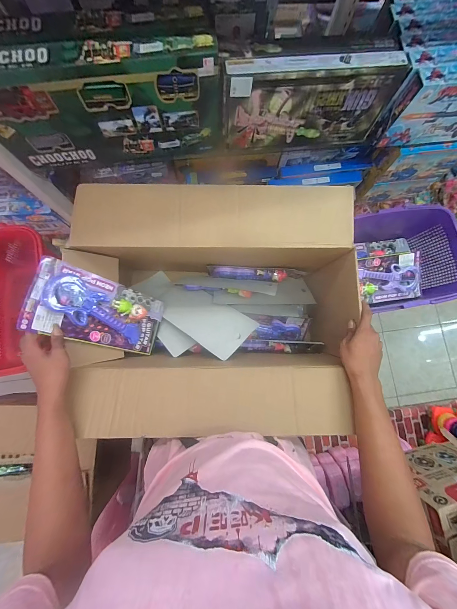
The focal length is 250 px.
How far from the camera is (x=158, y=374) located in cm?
52.3

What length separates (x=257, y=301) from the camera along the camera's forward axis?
2.733 feet

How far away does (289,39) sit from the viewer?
92.5 centimetres

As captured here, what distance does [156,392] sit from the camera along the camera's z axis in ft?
1.679

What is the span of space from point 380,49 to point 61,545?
1.142 m

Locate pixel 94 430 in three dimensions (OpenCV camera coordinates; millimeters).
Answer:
(-258, 242, 475)

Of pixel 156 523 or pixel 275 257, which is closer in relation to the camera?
pixel 156 523

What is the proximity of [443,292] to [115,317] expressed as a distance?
0.949m

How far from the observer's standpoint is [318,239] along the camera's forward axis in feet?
1.832

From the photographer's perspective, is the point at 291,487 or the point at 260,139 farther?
the point at 260,139

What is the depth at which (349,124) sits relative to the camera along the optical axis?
696 millimetres

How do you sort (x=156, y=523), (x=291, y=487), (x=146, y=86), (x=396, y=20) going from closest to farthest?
(x=156, y=523)
(x=291, y=487)
(x=146, y=86)
(x=396, y=20)

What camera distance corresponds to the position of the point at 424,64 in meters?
0.587

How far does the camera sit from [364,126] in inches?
27.77

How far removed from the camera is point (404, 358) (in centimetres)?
149.9

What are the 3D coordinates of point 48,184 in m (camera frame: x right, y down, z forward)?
(-0.551, -0.366, 0.756)

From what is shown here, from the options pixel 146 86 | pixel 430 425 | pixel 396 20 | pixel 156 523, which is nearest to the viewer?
pixel 156 523

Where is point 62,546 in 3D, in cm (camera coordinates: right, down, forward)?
(-24.4, 35.6, 36.4)

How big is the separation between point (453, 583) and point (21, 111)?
3.305ft

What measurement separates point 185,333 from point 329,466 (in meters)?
1.039

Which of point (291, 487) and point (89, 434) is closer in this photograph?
point (291, 487)

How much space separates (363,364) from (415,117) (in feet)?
2.308

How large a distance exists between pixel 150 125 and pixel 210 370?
62.0 cm
